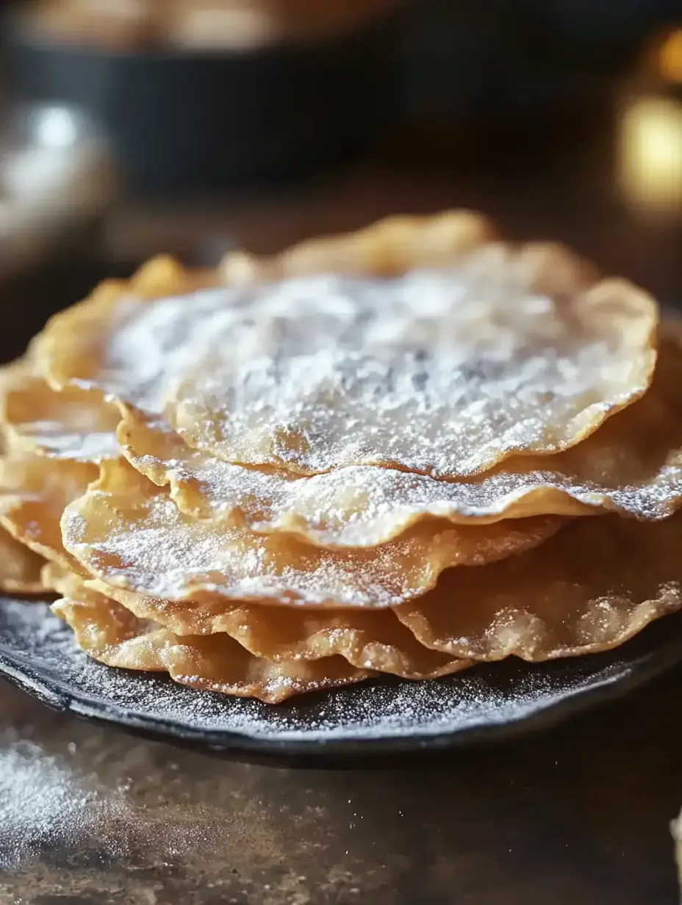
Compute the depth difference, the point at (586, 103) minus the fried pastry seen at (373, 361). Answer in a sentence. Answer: Relative to the fried pastry seen at (373, 361), the point at (586, 103) is further back by 38.5 cm.
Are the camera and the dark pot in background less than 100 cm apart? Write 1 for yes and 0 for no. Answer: 1
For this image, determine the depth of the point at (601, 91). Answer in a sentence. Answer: The point at (601, 91) appears at a camera distance of 71.9 cm.
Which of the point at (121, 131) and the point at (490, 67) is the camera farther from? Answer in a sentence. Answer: In terms of distance to the camera, between the point at (121, 131) and the point at (490, 67) the larger belongs to the point at (490, 67).
